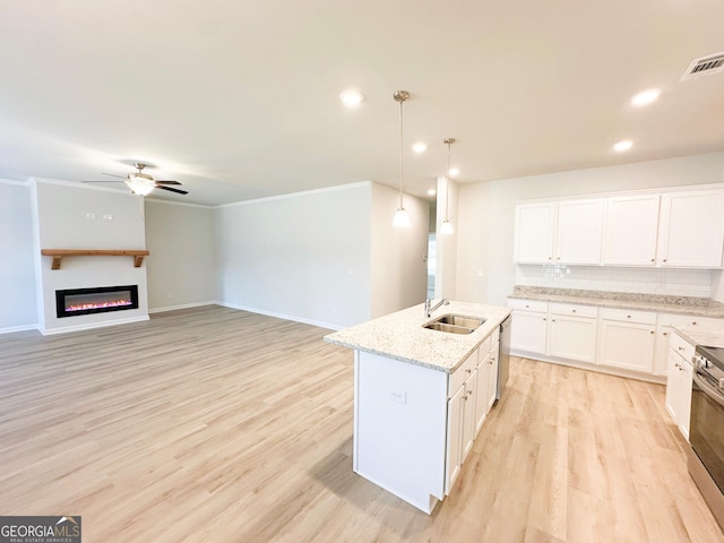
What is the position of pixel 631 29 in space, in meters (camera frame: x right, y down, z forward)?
(1.41, -1.27, 1.54)

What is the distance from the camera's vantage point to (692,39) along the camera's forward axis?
1603mm

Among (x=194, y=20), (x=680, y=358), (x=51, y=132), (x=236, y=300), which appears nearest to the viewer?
(x=194, y=20)

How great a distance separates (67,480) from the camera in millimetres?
1985

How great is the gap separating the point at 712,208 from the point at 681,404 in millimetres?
2309

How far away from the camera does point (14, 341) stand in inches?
191

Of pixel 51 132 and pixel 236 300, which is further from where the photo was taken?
pixel 236 300

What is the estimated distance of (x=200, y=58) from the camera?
1.81 m

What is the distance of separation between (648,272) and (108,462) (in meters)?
5.95

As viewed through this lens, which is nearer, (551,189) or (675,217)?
(675,217)

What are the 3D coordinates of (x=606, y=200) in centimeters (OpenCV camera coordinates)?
(311, -90, 373)

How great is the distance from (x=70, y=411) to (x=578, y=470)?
440 cm

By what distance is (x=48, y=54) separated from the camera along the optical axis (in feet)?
5.90

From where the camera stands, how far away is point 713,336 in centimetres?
224

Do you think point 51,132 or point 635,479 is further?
point 51,132

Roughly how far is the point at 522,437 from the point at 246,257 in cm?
671

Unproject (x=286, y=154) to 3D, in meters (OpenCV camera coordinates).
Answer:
(-0.94, -1.46, 3.66)

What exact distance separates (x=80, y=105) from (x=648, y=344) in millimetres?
6087

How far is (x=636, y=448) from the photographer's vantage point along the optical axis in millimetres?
2318

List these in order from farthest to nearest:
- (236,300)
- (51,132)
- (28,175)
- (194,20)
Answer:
(236,300), (28,175), (51,132), (194,20)

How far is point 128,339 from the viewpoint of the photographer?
5008mm

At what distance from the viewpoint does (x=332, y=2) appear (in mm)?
1411

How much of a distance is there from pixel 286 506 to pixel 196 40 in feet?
9.12
